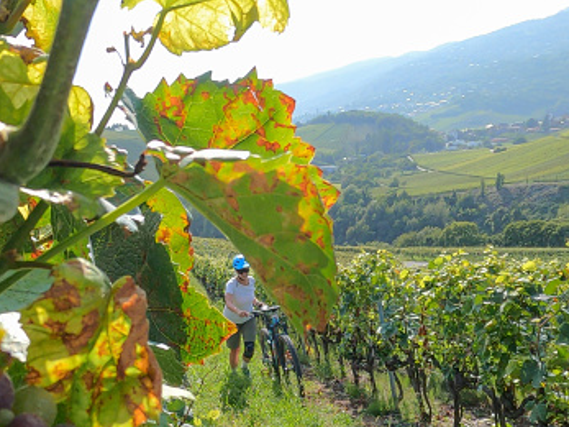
From the yellow grape leaf @ x=94, y=352 to the surface at x=28, y=399 it is four centimetres.
From the look of it, the grape leaf @ x=250, y=184 is thirty-one centimetres from the camera.
Weighing the surface at x=200, y=20 against the yellow grape leaf @ x=94, y=352 for camera distance, the nearer is the yellow grape leaf @ x=94, y=352.
Measured from the camera, the surface at x=261, y=243 is thirty-two centimetres away.
From the viewpoint of this photo, the surface at x=209, y=101 is forty-four centimetres away.
The surface at x=28, y=399 sits thirty-one centimetres from the camera.
